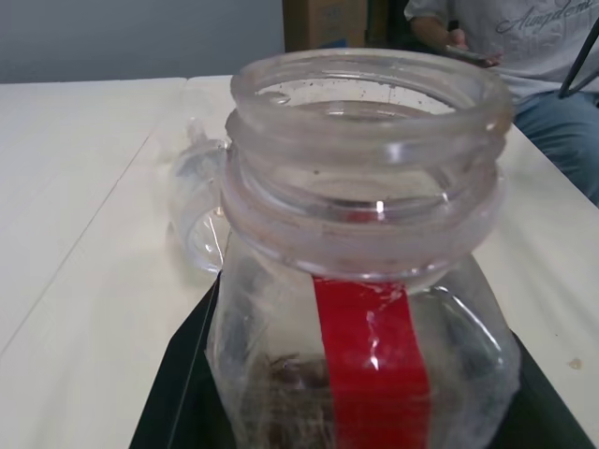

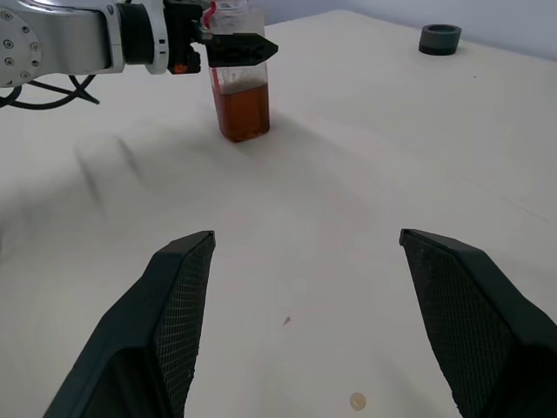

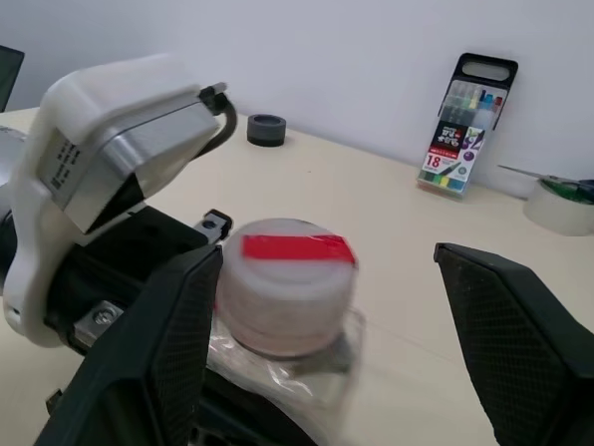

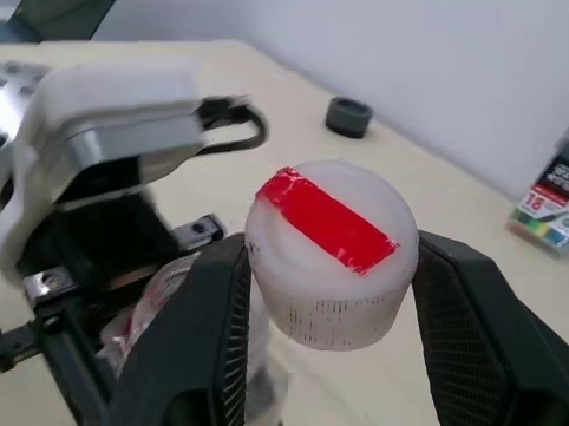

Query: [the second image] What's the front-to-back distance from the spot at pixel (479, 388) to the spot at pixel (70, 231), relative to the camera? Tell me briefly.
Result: Roughly 21.9 cm farther from the camera.
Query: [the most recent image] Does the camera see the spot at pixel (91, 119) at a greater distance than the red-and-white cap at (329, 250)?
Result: yep
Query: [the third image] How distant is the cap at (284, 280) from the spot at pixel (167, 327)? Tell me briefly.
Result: It comes to 4.2 cm.
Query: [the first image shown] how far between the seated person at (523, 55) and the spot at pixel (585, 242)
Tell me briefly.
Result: approx 84.8 cm
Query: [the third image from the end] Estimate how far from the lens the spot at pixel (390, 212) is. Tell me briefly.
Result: Approximately 28.4 cm.
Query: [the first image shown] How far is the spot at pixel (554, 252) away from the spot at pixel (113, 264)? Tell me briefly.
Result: The distance is about 30.0 cm.
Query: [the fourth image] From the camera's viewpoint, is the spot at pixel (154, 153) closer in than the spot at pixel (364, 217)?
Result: nope
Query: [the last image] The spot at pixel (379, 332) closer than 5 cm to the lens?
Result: nope
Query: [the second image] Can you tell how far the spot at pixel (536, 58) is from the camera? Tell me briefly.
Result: It's 54.3 cm away.
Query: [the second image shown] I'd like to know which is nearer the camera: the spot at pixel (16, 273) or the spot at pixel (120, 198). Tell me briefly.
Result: The spot at pixel (16, 273) is in front.
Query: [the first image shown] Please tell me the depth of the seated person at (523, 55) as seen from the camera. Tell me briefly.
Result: 89.2 cm.
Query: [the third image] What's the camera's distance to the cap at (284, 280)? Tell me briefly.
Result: It's roughly 10.2 cm from the lens.
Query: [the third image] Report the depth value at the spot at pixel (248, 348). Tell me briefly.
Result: Somewhere near 11.3 cm.
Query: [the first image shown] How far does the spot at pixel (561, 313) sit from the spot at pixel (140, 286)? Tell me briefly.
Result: I'd say 25.4 cm.
